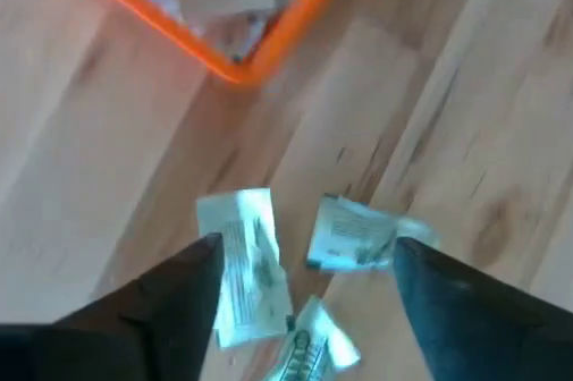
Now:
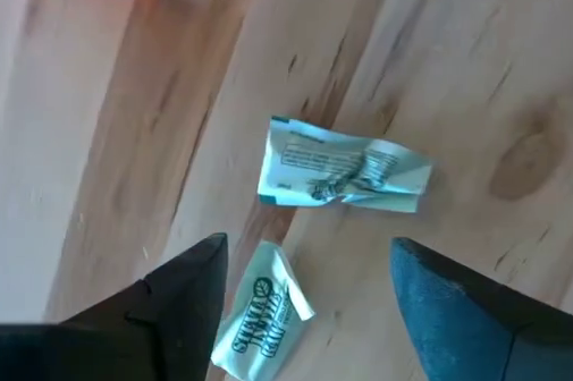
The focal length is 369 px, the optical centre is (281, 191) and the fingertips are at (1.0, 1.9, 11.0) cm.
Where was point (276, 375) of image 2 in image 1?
out of view
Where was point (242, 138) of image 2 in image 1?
[295, 211]
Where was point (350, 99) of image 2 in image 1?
[381, 187]
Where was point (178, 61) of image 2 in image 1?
[239, 139]
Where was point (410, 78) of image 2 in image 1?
[423, 176]
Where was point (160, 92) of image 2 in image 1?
[220, 163]
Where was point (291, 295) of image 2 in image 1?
[330, 345]
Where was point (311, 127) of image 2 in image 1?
[355, 205]
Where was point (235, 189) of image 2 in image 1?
[286, 254]
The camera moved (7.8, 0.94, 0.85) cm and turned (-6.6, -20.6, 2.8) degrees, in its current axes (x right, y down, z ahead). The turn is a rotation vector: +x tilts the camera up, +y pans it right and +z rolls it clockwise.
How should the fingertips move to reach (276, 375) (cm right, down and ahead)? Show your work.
Same point in image 1: out of view, so can't triangulate
Depth by eye ~ 15.3 cm
Right of the camera = (x - centre x) * depth / focal length = (276 - 281) * 15.3 / 369 = -0.2 cm
Down from the camera = (y - centre y) * depth / focal length = (375 - 191) * 15.3 / 369 = 7.6 cm
Offset = (right, down, depth) - fingertips = (-0.2, 7.6, 15.3) - (1.0, 1.9, 11.0) = (-1.2, 5.7, 4.3) cm
Between the fingers? no
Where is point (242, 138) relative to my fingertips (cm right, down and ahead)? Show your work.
Same point in image 1: (295, 211)
Lens distortion: small
With the camera's turn undone = (295, 211) rotated by (6.6, 20.6, -2.8) degrees = (436, 164)
Parallax in x = 436 - 242 = 194 px
Pixels from centre = 436 - 281 = 155 px
Depth = (focal length * move right - pixels from centre * move ahead) / parallax = (369 * 7.8 - 155 * 0.85) / 194 = (2878.2 - 131.75) / 194 = 2746.45 / 194 = 14.2 cm
Right of the camera = (x - centre x) * depth / focal length = (242 - 281) * 14.2 / 369 = -1.5 cm
Down from the camera = (y - centre y) * depth / focal length = (138 - 191) * 14.2 / 369 = -2.0 cm
Offset = (right, down, depth) - fingertips = (-1.5, -2.0, 14.2) - (1.0, 1.9, 11.0) = (-2.5, -3.9, 3.2) cm
Between the fingers? no
